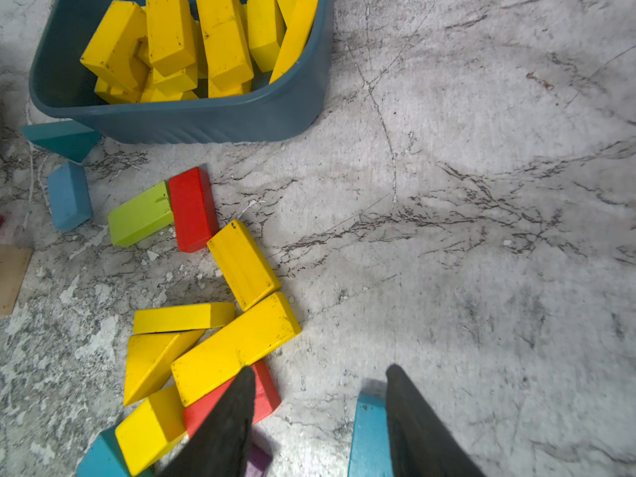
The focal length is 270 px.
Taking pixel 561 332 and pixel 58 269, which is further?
pixel 58 269

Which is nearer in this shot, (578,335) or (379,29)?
(578,335)

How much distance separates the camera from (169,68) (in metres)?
0.199

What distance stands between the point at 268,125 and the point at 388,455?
0.204 m

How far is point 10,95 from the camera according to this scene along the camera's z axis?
13.14 inches

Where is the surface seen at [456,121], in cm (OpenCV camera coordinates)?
(10.1, -8.0, 19.2)

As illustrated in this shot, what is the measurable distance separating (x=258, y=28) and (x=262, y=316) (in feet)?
0.701

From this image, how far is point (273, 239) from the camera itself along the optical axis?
20.9 cm

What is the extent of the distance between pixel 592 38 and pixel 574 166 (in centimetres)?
9.1

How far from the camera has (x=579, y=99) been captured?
0.573ft

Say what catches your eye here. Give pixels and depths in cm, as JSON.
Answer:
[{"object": "bin", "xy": [205, 120], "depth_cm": 18.8}]

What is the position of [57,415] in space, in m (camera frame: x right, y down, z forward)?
(-0.212, 0.135, 0.222)

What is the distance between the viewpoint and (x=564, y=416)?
147 mm

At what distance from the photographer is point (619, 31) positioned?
0.177m

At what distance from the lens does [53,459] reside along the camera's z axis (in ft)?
0.705

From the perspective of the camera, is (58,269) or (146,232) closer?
(146,232)

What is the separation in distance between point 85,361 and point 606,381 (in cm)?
36.0

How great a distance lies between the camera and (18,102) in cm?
32.7
